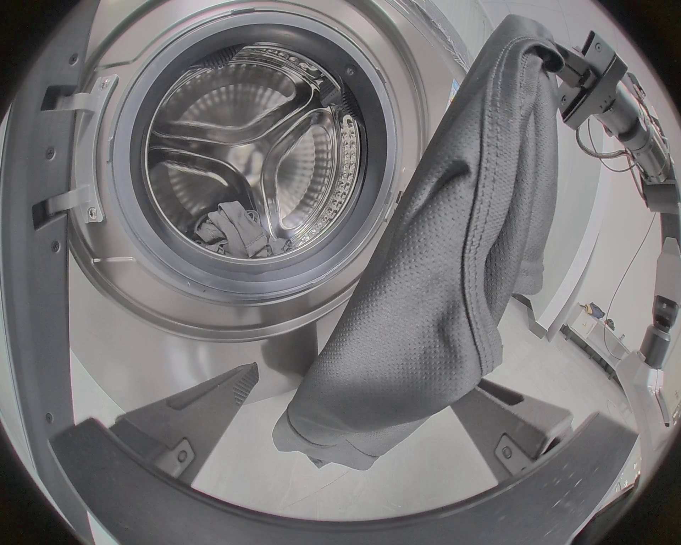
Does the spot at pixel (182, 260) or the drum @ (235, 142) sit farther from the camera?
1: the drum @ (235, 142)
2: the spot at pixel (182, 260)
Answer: 1
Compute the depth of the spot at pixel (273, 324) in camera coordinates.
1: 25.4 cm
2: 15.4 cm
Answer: 1
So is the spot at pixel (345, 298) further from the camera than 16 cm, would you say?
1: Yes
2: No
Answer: 1
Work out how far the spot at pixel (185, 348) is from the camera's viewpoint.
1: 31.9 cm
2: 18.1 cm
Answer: 2
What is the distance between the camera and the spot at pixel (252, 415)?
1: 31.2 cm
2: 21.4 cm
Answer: 1
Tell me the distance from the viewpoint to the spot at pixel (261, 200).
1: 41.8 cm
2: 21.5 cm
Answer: 1
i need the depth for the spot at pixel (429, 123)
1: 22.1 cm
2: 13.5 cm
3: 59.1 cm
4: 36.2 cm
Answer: 1
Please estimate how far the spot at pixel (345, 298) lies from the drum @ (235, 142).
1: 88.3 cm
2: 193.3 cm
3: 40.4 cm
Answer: 3
